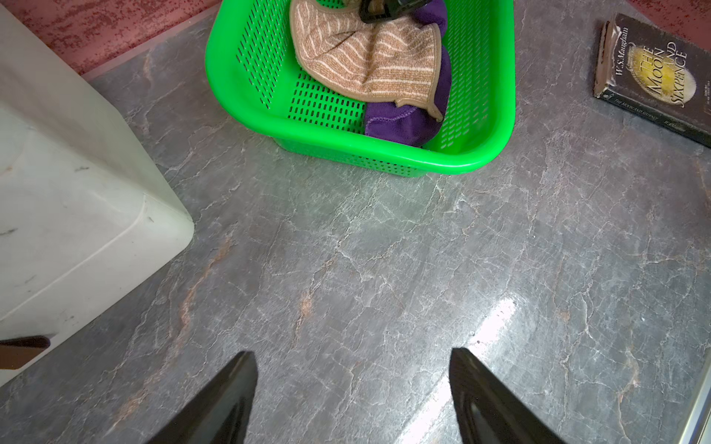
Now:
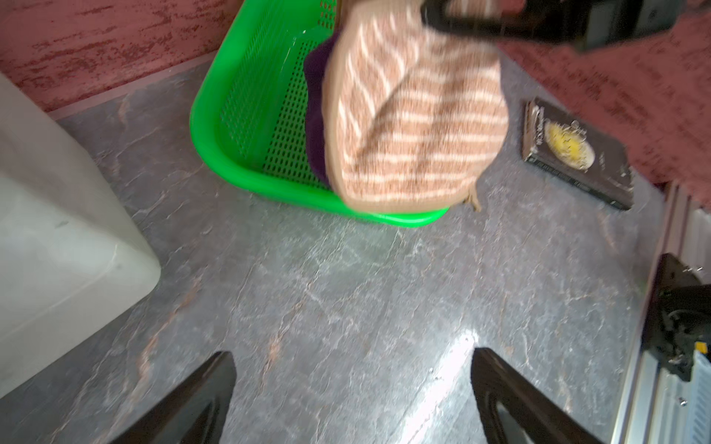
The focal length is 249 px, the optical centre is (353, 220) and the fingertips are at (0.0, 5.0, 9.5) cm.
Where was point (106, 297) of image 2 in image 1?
[143, 248]
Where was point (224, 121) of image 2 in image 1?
[242, 64]
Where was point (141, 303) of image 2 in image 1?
[178, 257]
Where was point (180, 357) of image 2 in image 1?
[217, 309]
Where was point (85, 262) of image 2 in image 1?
[115, 212]
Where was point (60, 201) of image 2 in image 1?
[81, 147]
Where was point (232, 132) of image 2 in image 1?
[253, 80]
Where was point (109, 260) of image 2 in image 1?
[139, 211]
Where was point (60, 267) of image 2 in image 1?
[89, 215]
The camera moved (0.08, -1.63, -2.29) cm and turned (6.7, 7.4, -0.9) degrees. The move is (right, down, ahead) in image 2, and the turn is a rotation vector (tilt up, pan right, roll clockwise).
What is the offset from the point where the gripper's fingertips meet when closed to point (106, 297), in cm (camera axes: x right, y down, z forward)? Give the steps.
Match in image 1: (143, 248)
Lens distortion: small
Corrected for the turn = (143, 248) rotated by (-6.7, -7.4, 0.9) degrees = (74, 280)
Parallax in x = 74 - 106 = -32 px
Pixels from centre = 74 - 353 = -279 px
Depth = (focal length · move right - pixels from centre · move ahead) / parallax = (249 · 0.08 - (-279) · (-2.29)) / (-32) = (19.92 - 638.91) / (-32) = -618.99 / (-32) = 19.3 cm
Right of the camera ≈ -19.2 cm
Down from the camera ≈ 5.6 cm
From the fingertips = (right, down, depth) - fingertips = (-19.2, 5.6, 19.3) - (0.0, 5.0, 9.5) = (-19.2, 0.6, 9.8) cm
Between the fingers? no
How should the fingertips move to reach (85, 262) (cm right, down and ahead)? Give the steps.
Match in image 1: (115, 212)
Lens distortion: small
Corrected for the turn = (115, 212) rotated by (-6.7, -7.4, 0.9) degrees = (44, 238)
Parallax in x = 44 - 85 = -41 px
Pixels from centre = 44 - 353 = -309 px
Depth = (focal length · move right - pixels from centre · move ahead) / parallax = (249 · 0.08 - (-309) · (-2.29)) / (-41) = (19.92 - 707.61) / (-41) = -687.69 / (-41) = 16.8 cm
Right of the camera = (x - centre x) · depth / focal length = (85 - 353) · 16.8 / 249 = -18.1 cm
Down from the camera = (y - centre y) · depth / focal length = (262 - 220) · 16.8 / 249 = 2.8 cm
From the fingertips = (right, down, depth) - fingertips = (-18.1, 2.8, 16.8) - (0.0, 5.0, 9.5) = (-18.1, -2.2, 7.3) cm
Between the fingers? no
